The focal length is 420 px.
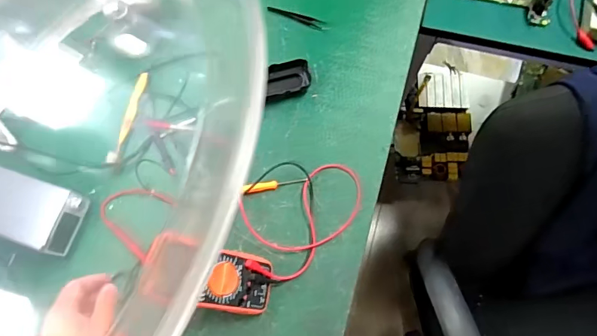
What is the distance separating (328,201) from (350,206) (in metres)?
0.035

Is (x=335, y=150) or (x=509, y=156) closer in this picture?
(x=509, y=156)

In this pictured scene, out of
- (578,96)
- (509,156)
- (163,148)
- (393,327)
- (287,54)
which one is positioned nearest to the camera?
(578,96)

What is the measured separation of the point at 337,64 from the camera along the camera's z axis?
724mm

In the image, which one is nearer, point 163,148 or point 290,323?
point 290,323

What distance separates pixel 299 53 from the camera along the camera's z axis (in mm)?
732

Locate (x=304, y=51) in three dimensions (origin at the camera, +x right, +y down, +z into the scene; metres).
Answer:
(0.010, -0.199, 0.730)

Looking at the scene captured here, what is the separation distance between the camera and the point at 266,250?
622 mm

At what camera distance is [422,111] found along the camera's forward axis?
50.92 inches

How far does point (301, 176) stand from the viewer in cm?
64.7

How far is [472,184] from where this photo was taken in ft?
2.076

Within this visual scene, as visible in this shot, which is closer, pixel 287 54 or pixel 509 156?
pixel 509 156

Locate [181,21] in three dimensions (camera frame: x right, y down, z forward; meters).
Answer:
(-0.206, -0.257, 0.741)

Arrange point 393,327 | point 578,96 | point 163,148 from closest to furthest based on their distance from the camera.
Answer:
point 578,96, point 163,148, point 393,327

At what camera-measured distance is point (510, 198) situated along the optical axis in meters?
0.627

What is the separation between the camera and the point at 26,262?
2.046ft

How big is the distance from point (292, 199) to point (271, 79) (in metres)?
0.205

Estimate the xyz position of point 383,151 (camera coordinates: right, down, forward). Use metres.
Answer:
(0.131, -0.025, 0.665)

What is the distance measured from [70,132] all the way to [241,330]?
400 millimetres

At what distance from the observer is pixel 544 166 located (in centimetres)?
58.8

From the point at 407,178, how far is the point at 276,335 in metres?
0.765

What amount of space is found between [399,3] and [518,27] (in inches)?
8.06

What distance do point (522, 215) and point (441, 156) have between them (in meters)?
0.625
